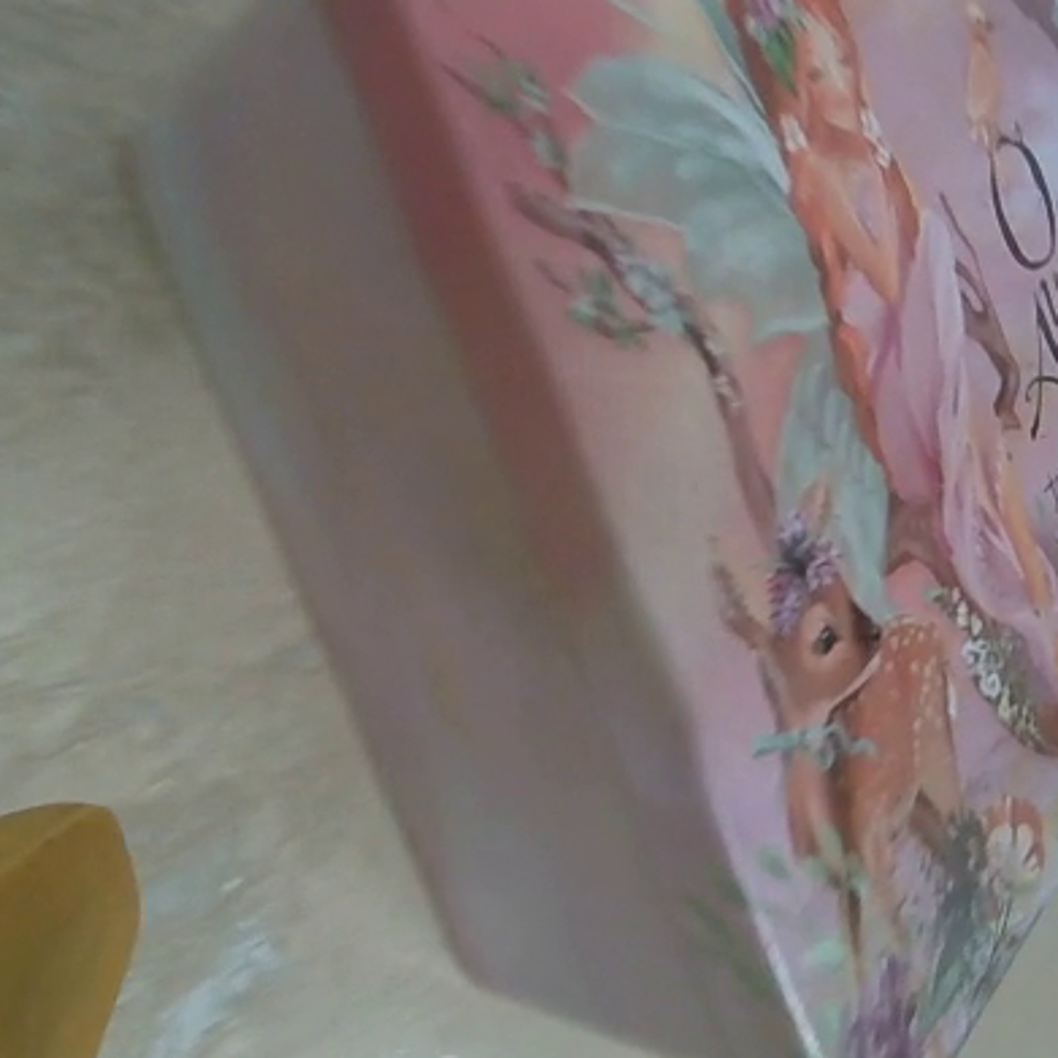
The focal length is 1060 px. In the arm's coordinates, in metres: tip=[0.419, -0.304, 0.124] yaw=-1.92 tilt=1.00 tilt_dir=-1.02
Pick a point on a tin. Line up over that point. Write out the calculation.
Tin: pixel (672, 434)
Going straight down, the gripper lands at: (187, 791)
Error right in the image ≈ 0.020 m
Error up in the image ≈ 0.045 m
Image right, in the arm's axes = (cos(yaw), sin(yaw)) = (cos(-1.92), sin(-1.92)) = (-0.342, -0.940)
Image up, in the arm's axes = (-sin(yaw), cos(yaw)) = (0.940, -0.342)
Move = error right × image right + error up × image up = 0.020 × (-0.342, -0.940) + 0.045 × (0.940, -0.342) = (0.035, -0.034) m
Target = tip + move = (0.419, -0.304) + (0.035, -0.034) = (0.454, -0.338) m
Distance to move = √(0.035² + (-0.034)²) = 0.049 m
Lined up before moving (within 0.02 m)? 0.049 ≥ 0.02, so no
